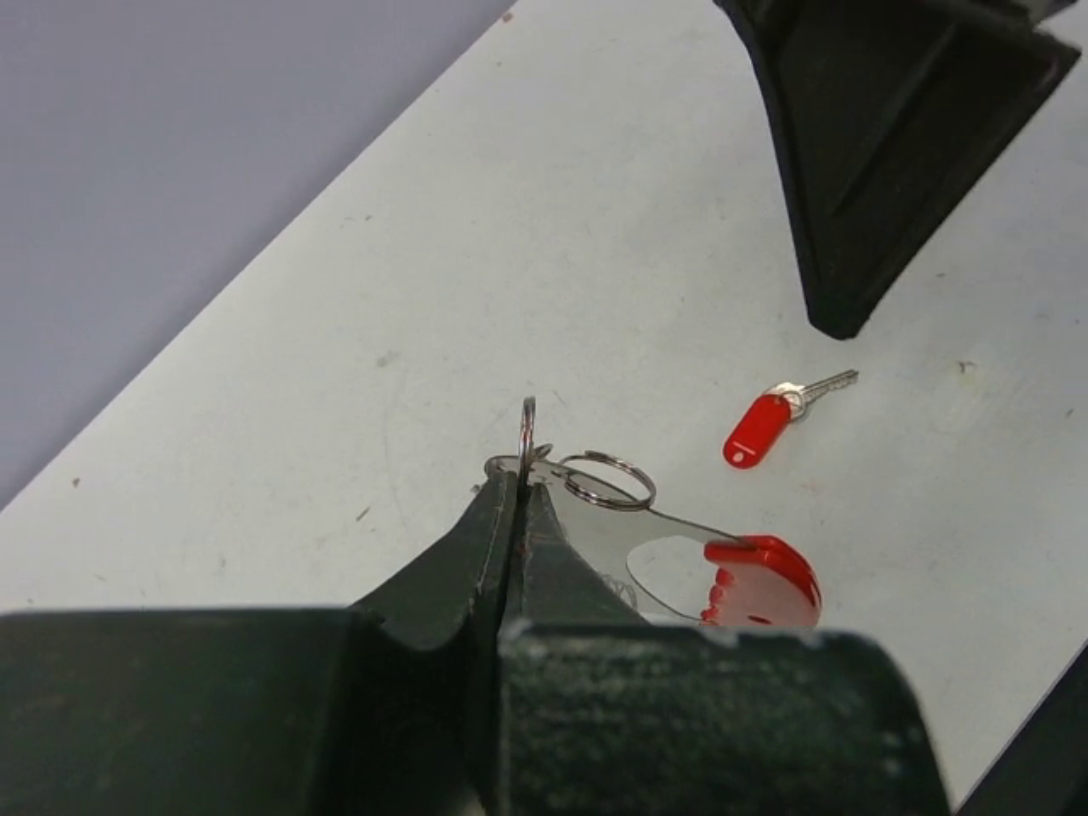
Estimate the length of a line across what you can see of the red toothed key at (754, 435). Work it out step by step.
Physical size ≈ 4.7 cm
Edge pixels: (732, 465), (783, 397)
Size in the image = √((783 − 732)² + (465 − 397)²) = 85 px
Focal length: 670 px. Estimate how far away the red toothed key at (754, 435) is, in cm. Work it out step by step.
Depth = focal length × physical size ÷ size in the image = 670 × 4.7 ÷ 85 = 37.0 cm
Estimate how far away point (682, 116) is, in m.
0.526
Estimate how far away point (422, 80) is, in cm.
70.9
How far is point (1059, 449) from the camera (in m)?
0.310
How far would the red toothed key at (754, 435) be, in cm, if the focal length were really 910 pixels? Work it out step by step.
Depth = focal length × physical size ÷ size in the image = 910 × 4.7 ÷ 85 = 50.3 cm
